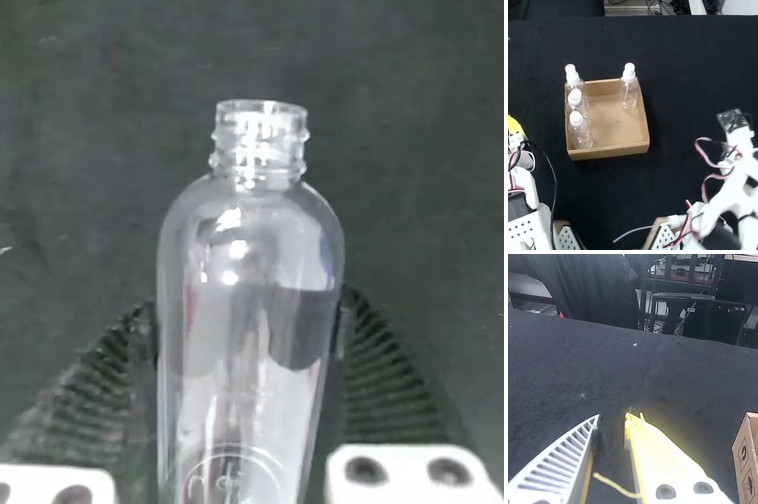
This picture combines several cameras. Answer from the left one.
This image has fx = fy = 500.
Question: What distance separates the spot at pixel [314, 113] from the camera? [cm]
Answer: About 13.4 centimeters.

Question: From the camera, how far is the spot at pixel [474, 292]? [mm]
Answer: About 165 millimeters.

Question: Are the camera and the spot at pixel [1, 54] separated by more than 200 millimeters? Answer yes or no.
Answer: No.

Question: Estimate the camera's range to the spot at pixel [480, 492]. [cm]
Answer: About 7.7 centimeters.

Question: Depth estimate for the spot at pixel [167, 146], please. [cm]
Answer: About 12.6 centimeters.

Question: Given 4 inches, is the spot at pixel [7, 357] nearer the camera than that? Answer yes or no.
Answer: No.

